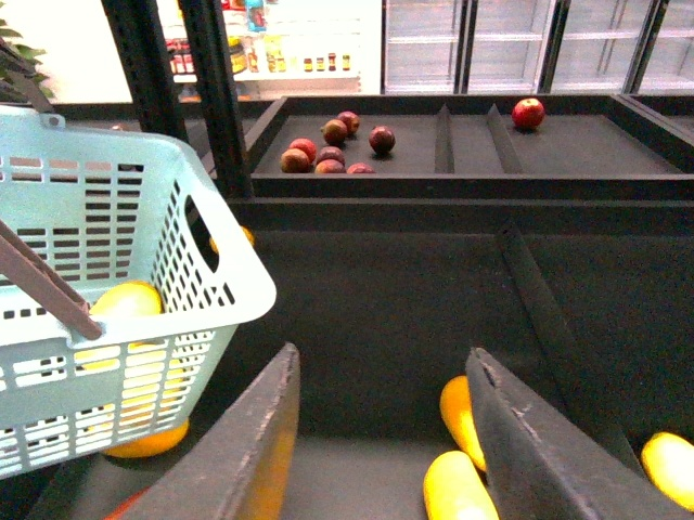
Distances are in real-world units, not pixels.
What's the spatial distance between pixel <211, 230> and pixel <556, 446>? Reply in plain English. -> I get 0.353 m.
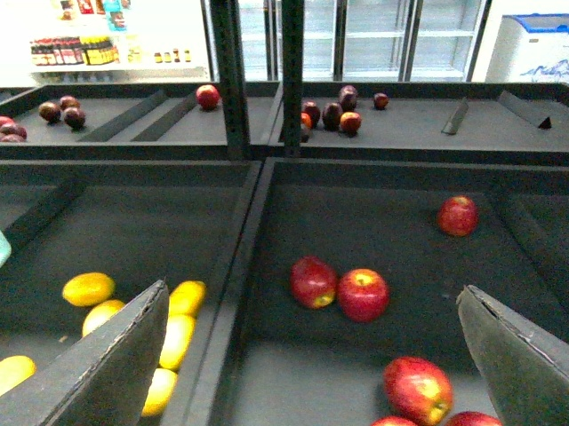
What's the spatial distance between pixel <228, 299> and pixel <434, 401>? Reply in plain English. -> I get 0.300 m.
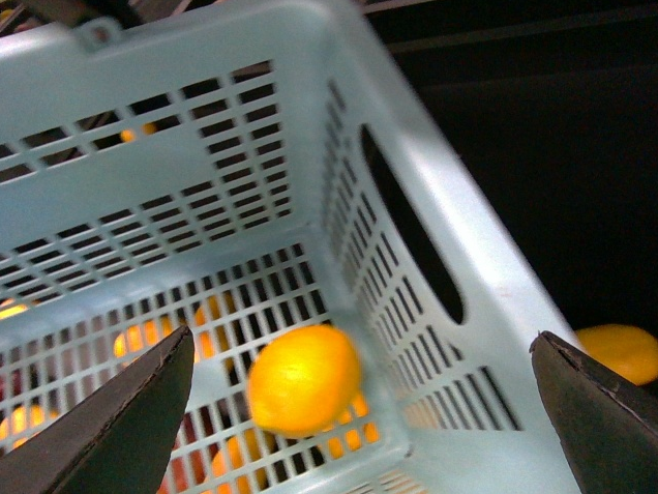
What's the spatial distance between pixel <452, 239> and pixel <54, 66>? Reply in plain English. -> I get 0.195 m.
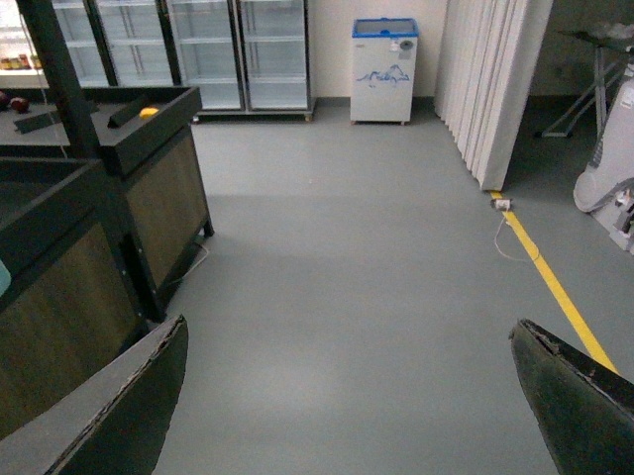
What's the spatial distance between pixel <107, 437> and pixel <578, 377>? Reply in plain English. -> I get 0.088 m.
